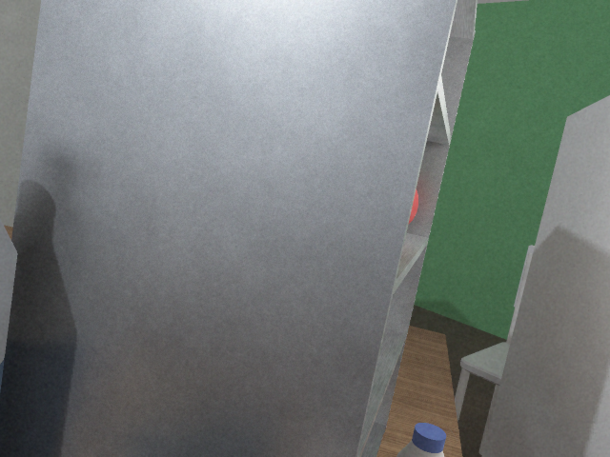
Report the depth value at point (414, 346). No need to be exact. Say it as you would aloud.
One hundred four centimetres
Report the depth value at point (496, 362). No need to be exact. Say it as you would aloud.
One hundred sixty-one centimetres
Report the depth value at point (303, 86). No need to be exact. Say it as you would aloud.
Thirty-one centimetres
